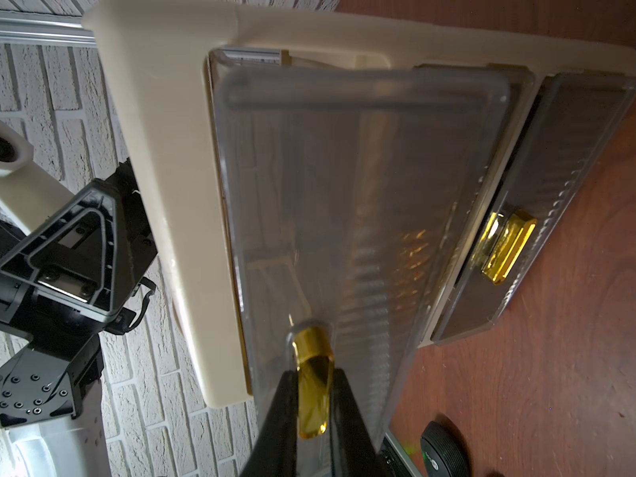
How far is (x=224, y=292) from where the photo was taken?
96mm

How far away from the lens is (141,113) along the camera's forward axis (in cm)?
7.1

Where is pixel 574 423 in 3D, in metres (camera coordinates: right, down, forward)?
(0.192, 0.129, 0.202)

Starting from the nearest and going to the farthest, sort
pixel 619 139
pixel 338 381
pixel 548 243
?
1. pixel 338 381
2. pixel 619 139
3. pixel 548 243

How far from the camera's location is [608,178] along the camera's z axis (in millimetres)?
163

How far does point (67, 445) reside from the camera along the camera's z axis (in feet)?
0.862

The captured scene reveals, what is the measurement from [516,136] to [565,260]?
5.15 inches

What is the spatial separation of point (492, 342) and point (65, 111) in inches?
28.74

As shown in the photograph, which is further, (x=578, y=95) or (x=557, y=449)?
(x=557, y=449)

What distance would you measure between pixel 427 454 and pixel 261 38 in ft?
1.422

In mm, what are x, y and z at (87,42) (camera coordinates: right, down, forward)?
(-405, -322, 464)

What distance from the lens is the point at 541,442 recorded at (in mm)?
227

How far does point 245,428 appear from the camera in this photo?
0.722 metres

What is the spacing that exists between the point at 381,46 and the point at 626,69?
13.6 centimetres

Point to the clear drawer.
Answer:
(361, 206)

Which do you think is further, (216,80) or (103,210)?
(103,210)

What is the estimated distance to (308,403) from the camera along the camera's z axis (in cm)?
8.5

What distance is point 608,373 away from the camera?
179mm
